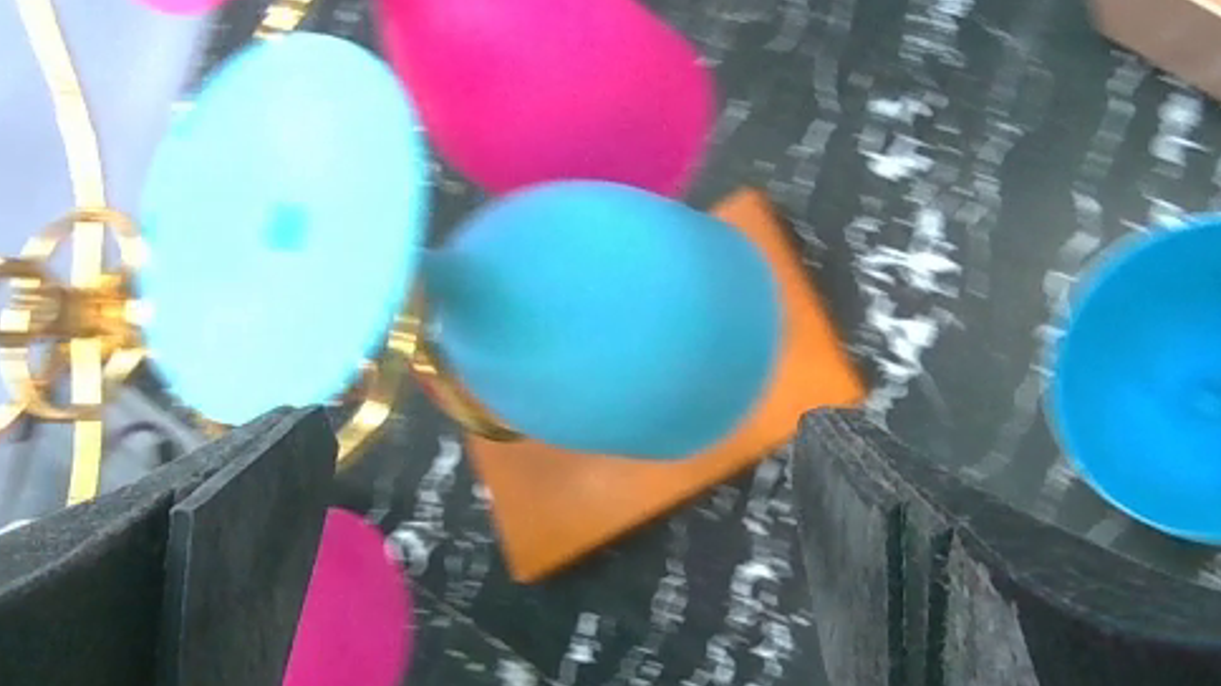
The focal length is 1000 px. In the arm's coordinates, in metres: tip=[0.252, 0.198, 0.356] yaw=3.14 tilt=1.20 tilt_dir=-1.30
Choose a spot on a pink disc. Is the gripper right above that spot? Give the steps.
Pink disc: at (356, 629)
Where the gripper would land: (1014, 498)
Error right in the image ~ -0.182 m
Error up in the image ~ -0.046 m
Image right, in the arm's axes = (cos(yaw), sin(yaw)) = (cos(3.14), sin(3.14)) = (-1.000, 0.002)
Image up, in the arm's axes = (-sin(yaw), cos(yaw)) = (-0.002, -1.000)
Move = error right * image right + error up * image up = -0.182 * (-1.000, 0.002) + (-0.046) * (-0.002, -1.000) = (0.182, 0.046) m
Goal = tip + move = (0.252, 0.198) + (0.182, 0.046) = (0.434, 0.244) m
Distance to move = sqrt(0.182**2 + 0.046**2) = 0.188 m
Lined up (within 0.02 m)? 0.188 >= 0.02, so no
